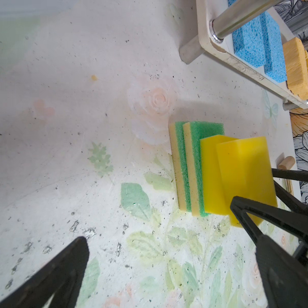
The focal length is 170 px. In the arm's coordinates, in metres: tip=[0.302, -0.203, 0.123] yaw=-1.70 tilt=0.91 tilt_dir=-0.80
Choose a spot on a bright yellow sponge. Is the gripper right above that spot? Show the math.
Bright yellow sponge: pixel (210, 173)
Spot straight below the gripper: (103, 219)
Error right in the image ≈ 0.103 m
Error up in the image ≈ 0.045 m
Image right, in the arm's axes = (cos(yaw), sin(yaw)) = (cos(-1.70), sin(-1.70)) = (-0.129, -0.992)
Image up, in the arm's axes = (-sin(yaw), cos(yaw)) = (0.992, -0.129)
Move = error right · image right + error up · image up = 0.103 · (-0.129, -0.992) + 0.045 · (0.992, -0.129) = (0.031, -0.108) m
Target = tip + move = (0.302, -0.203) + (0.031, -0.108) = (0.333, -0.311) m
Distance to move = √(0.031² + (-0.108)²) = 0.112 m
Lined up (within 0.02 m)? 0.112 ≥ 0.02, so no
